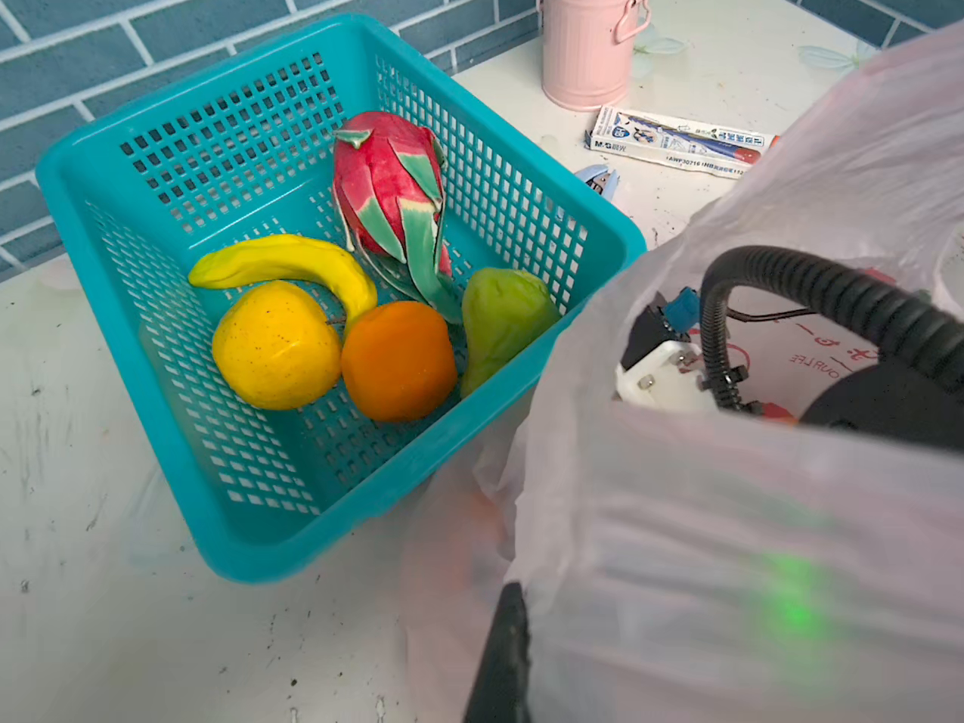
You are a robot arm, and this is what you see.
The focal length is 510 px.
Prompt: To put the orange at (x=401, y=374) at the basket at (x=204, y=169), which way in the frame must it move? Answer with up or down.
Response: Up

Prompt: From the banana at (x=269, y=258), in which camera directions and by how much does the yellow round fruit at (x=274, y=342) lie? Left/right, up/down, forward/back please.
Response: 1.8 inches to the right, 2.2 inches down, 3.3 inches back

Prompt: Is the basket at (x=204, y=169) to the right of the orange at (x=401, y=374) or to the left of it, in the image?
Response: Left

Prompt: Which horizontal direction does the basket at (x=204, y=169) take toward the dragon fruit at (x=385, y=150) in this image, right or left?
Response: Right

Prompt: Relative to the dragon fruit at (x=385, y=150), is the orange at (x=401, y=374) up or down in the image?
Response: Down

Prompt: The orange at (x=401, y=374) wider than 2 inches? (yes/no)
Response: Yes

